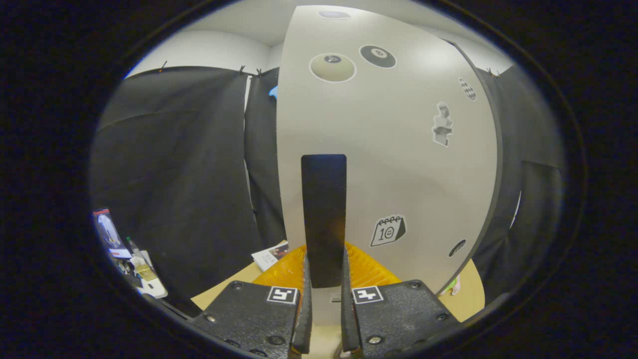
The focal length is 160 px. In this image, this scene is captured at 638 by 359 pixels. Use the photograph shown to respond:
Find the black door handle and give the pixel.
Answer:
(323,214)

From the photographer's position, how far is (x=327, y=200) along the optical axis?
0.345 ft

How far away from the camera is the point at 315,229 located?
10.8 cm

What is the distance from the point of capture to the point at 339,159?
0.102 m

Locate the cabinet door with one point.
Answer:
[398,148]
